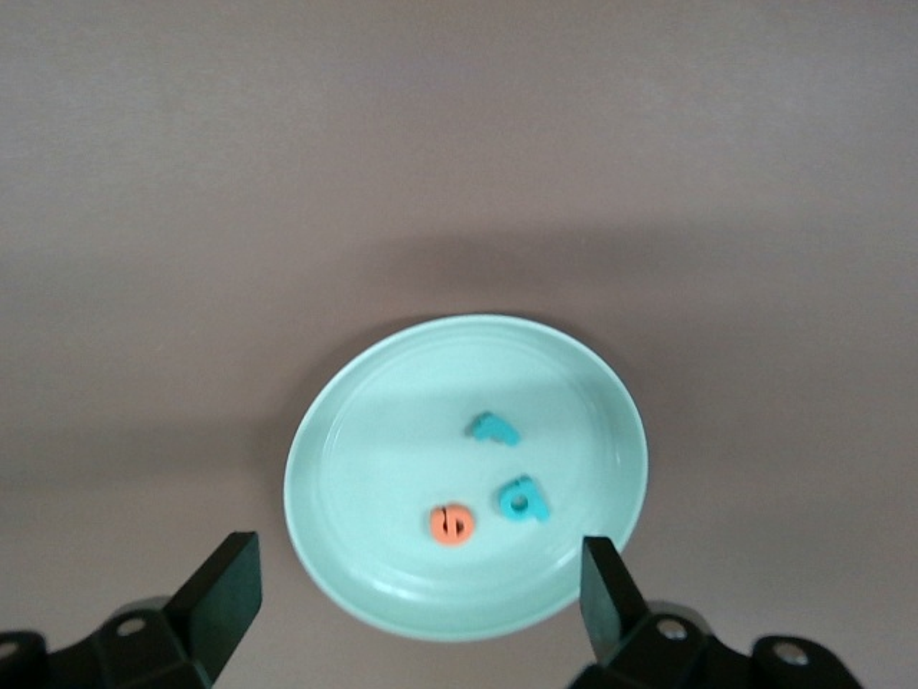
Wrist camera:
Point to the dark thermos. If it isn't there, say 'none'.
none

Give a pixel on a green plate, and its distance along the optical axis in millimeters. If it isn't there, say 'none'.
(x=344, y=431), 297 millimetres

